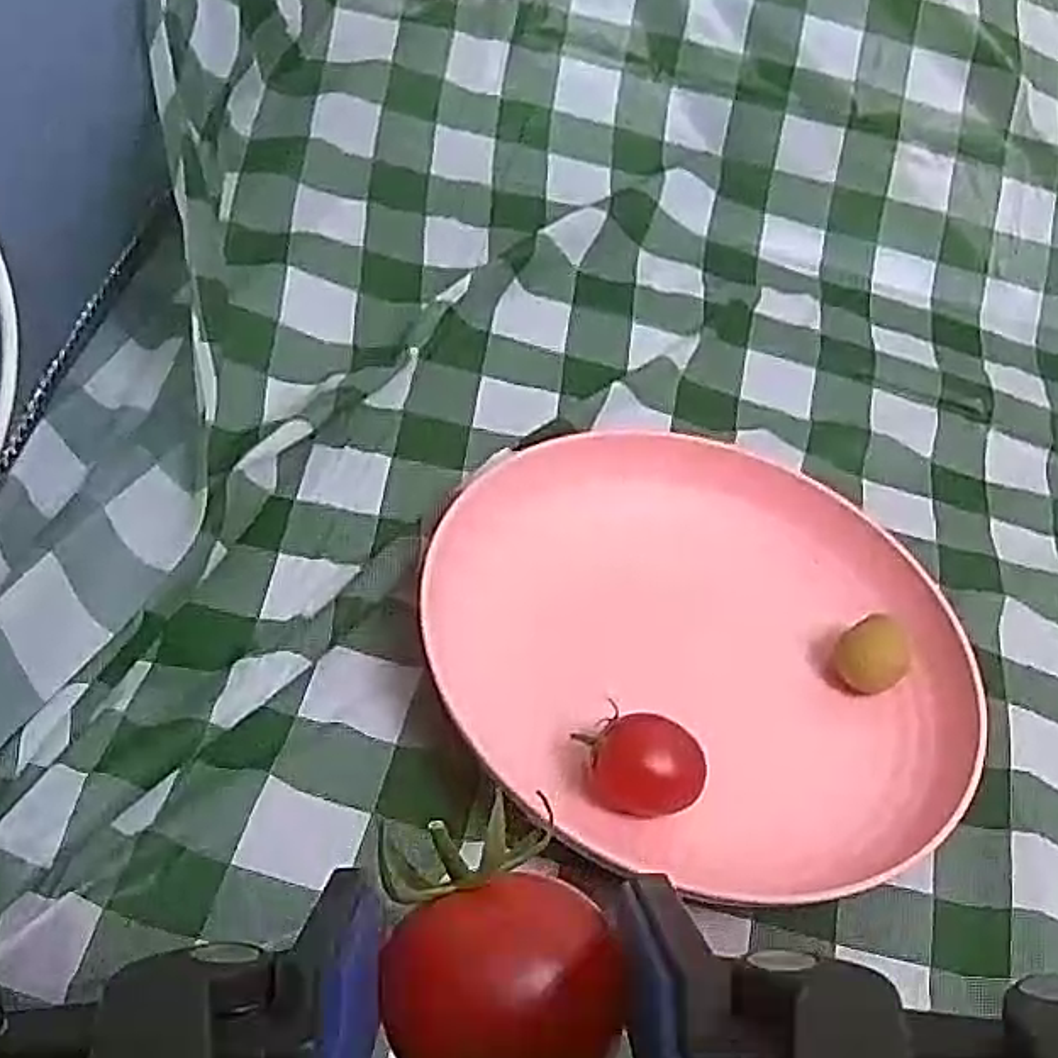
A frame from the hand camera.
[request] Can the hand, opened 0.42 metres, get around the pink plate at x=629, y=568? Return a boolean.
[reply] true
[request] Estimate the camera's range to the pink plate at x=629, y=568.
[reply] 0.458 metres
